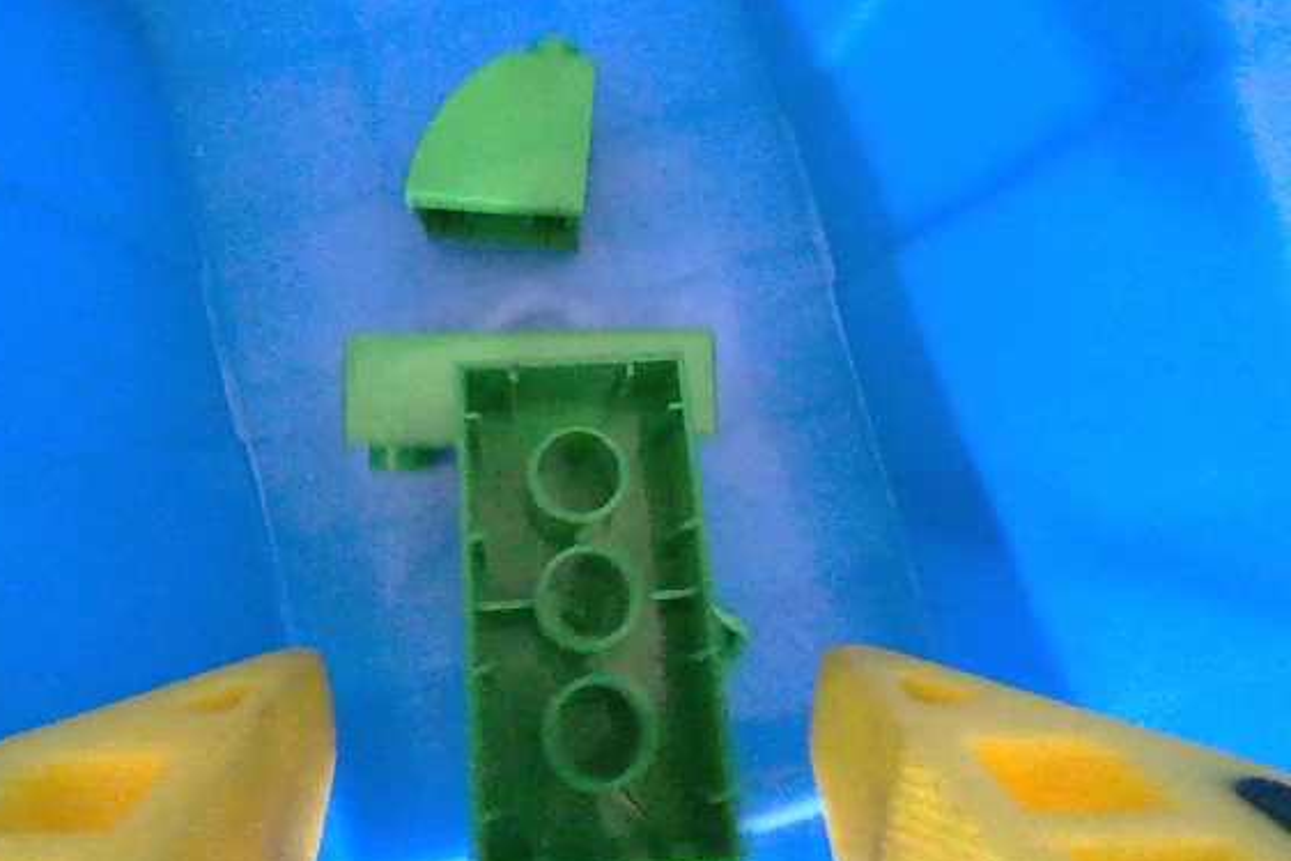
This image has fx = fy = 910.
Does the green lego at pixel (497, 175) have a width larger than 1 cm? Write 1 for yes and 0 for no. 1
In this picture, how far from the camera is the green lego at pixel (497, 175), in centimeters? 15.7
